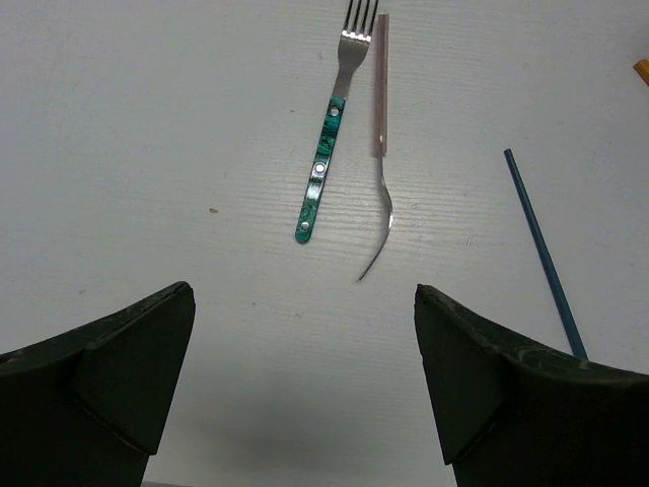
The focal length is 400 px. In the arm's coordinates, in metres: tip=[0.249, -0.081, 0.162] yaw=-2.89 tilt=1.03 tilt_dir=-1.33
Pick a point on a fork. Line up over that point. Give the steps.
Fork: pixel (357, 30)
Where the gripper would land: (308, 298)
Offset right in the image ≈ 0.039 m
Offset up in the image ≈ 0.215 m
Image right, in the arm's axes = (cos(yaw), sin(yaw)) = (cos(-2.89), sin(-2.89)) = (-0.969, -0.249)
Image up, in the arm's axes = (-sin(yaw), cos(yaw)) = (0.249, -0.969)
Move = offset right · image right + offset up · image up = 0.039 · (-0.969, -0.249) + 0.215 · (0.249, -0.969) = (0.016, -0.218) m
Goal = tip + move = (0.249, -0.081) + (0.016, -0.218) = (0.265, -0.299) m
Length of the move = √(0.016² + (-0.218)²) = 0.219 m
Lined up before the move (within 0.02 m)? 0.219 ≥ 0.02, so no
